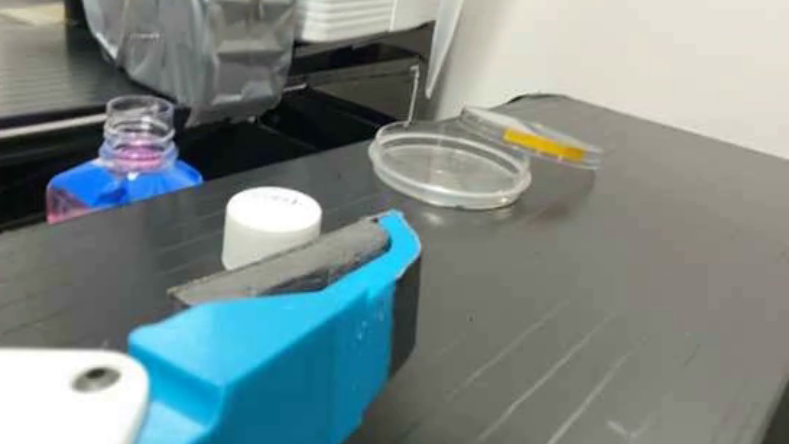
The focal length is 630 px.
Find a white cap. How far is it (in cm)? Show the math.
Position in the image: (270, 226)
Opposite edges: (222, 235), (318, 203)
Span in the image = √((318 - 222)² + (235 - 203)²) = 101 px
True span ≈ 4.1 cm
Distance from the camera = focal length · true span / span in the image = 630 · 4.1 / 101 = 25.6 cm
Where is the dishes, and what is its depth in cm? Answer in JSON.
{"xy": [450, 161], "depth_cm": 39.1}
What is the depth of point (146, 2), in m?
0.45
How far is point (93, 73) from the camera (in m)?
0.49
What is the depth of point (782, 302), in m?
0.29
